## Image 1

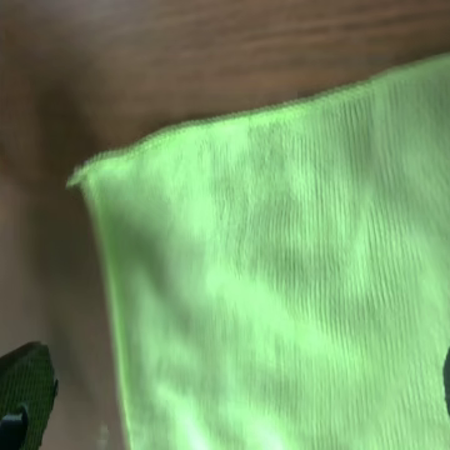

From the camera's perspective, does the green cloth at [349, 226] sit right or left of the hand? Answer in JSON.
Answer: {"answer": "right"}
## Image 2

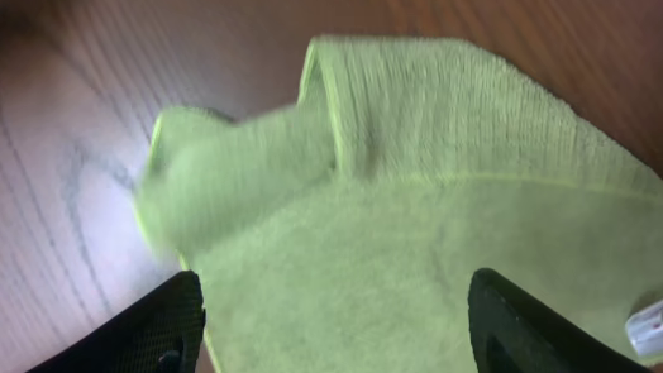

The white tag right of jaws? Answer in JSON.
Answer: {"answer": true}
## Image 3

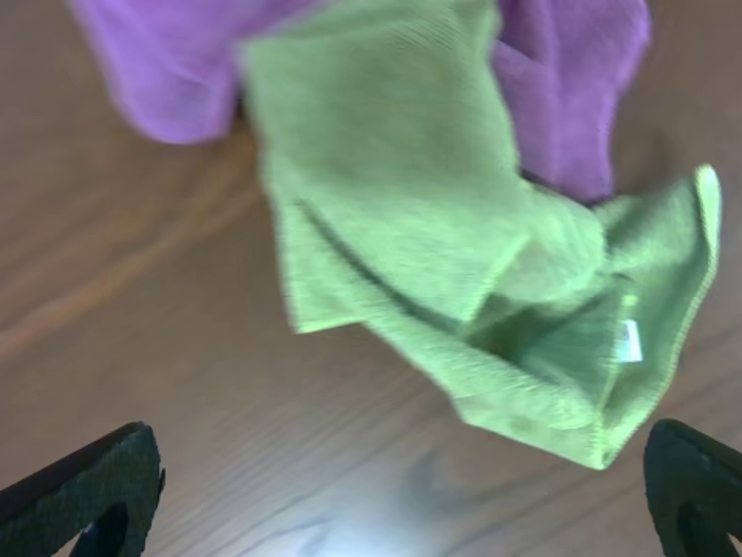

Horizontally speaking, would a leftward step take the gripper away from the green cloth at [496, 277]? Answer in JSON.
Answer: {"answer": true}
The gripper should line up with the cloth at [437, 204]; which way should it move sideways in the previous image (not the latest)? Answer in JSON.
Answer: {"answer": "right"}
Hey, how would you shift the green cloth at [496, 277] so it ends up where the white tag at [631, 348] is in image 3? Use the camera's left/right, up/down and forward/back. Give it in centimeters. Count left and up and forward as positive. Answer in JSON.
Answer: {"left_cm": -7.8, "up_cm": -3.8, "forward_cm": 2.8}
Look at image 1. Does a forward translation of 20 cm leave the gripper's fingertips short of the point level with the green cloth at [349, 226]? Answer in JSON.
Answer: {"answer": false}
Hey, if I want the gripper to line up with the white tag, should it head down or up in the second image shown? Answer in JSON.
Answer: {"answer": "down"}
